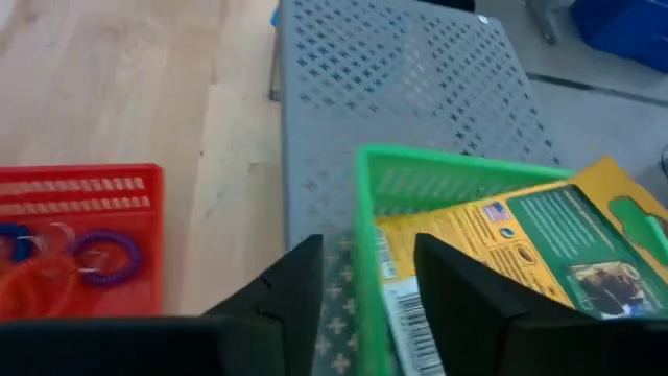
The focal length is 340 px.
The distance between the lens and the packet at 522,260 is 135 millimetres.
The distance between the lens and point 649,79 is 2578 millimetres.
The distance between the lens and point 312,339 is 84 millimetres.
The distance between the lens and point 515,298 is 64 millimetres.
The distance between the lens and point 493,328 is 62 millimetres.
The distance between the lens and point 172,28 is 398 millimetres.
